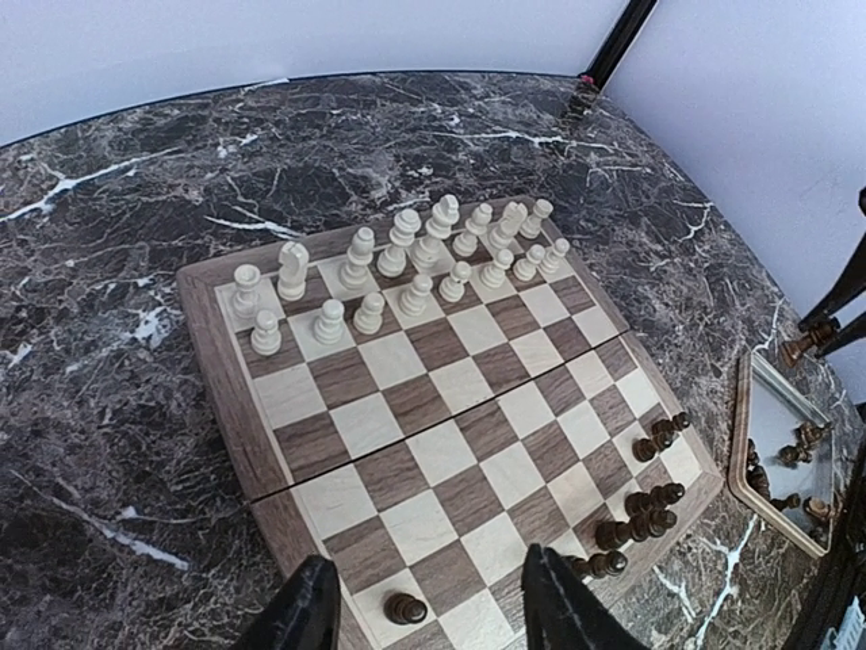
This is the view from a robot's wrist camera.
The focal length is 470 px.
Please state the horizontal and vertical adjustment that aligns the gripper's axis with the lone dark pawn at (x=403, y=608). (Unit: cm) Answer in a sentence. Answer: Move the gripper 1.0 cm left and 9.0 cm down.
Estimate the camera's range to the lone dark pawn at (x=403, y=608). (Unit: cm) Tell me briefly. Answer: Depth: 17.0 cm.
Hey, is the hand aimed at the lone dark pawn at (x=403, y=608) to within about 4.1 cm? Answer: no
